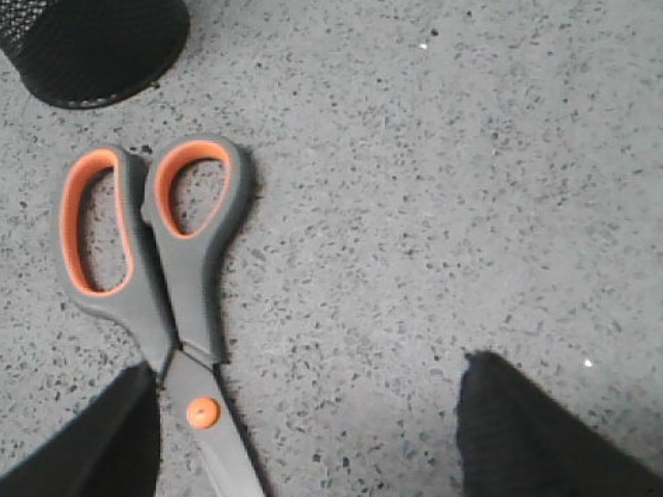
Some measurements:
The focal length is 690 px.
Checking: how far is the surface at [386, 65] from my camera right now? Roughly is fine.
roughly 286 mm
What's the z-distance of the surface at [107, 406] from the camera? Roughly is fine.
roughly 96 mm
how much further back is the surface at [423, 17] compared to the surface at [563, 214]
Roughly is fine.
roughly 57 mm
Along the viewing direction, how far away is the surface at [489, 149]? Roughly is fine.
roughly 257 mm
